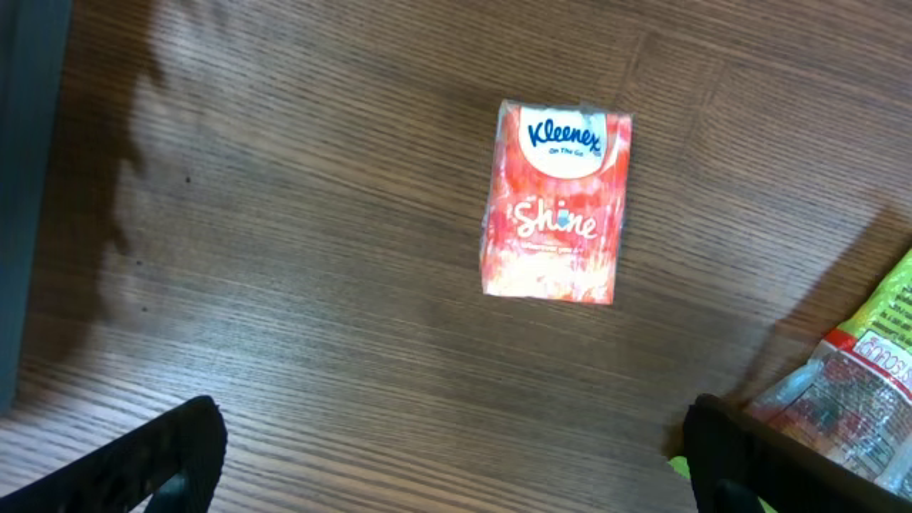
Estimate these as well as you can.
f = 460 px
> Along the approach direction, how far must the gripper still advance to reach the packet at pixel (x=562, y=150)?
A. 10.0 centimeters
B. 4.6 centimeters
A. 10.0 centimeters
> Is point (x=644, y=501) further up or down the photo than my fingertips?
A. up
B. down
B. down
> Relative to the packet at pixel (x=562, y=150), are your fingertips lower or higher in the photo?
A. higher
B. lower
B. lower
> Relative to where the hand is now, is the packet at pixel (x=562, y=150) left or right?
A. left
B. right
B. right
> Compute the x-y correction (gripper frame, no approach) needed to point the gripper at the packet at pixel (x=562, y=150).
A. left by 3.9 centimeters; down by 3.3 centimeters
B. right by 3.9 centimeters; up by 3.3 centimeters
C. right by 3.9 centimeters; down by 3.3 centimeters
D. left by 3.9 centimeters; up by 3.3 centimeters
B. right by 3.9 centimeters; up by 3.3 centimeters
